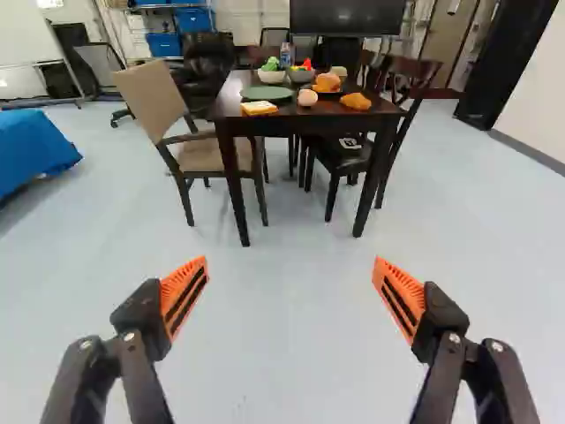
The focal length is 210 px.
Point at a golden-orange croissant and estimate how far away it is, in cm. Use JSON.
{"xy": [357, 102], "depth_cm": 83.1}
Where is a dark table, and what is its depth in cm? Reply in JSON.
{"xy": [309, 116], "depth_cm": 78.8}
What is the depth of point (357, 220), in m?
1.220
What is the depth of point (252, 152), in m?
1.019
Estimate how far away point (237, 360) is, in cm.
81.9
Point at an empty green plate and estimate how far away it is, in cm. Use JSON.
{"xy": [266, 93], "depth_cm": 97.3}
